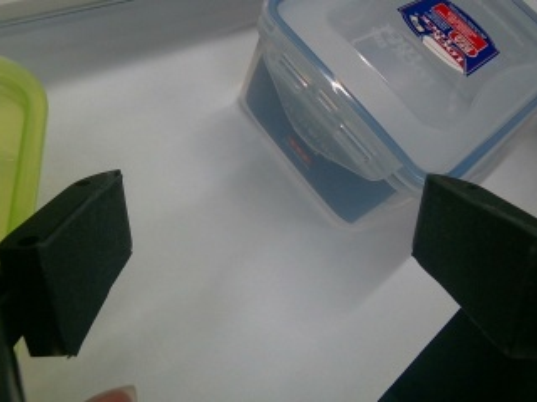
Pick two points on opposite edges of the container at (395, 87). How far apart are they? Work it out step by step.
Real size: about 15.1 cm
Opposite edges: (249, 111), (536, 111)
Size in pixels = 536 - 249 = 287 px
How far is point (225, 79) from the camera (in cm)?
22.9
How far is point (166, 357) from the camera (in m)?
0.151
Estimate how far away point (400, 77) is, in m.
0.167
